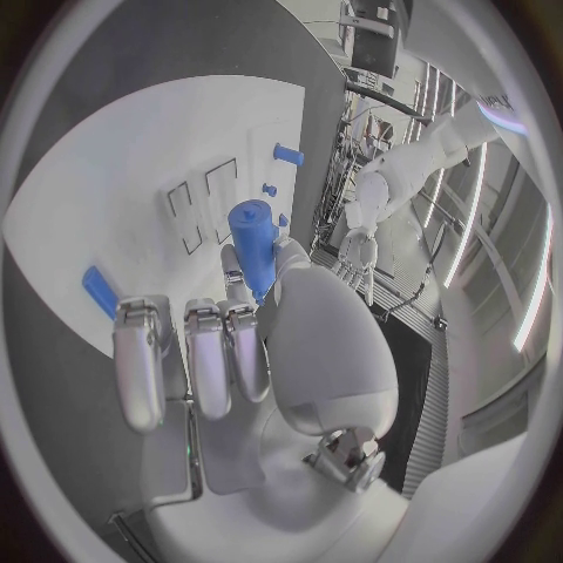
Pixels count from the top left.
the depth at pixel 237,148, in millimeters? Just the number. 149
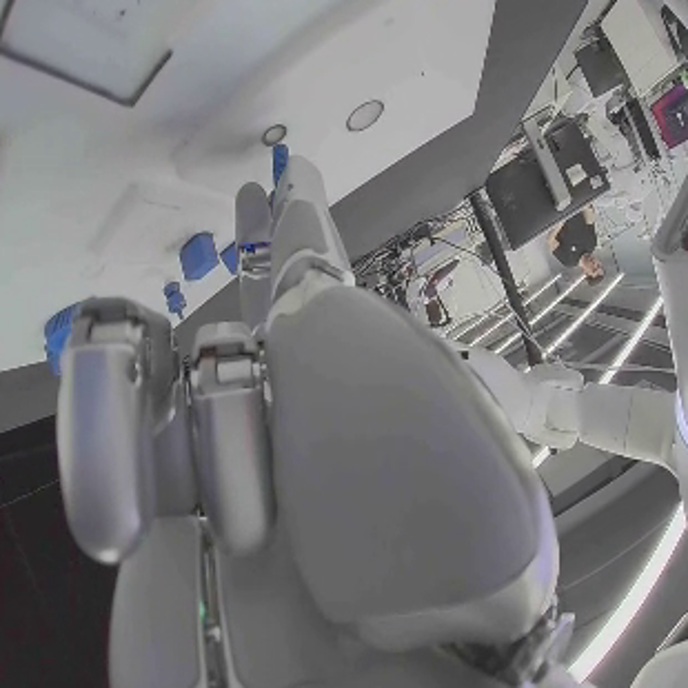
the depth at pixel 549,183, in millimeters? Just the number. 1015
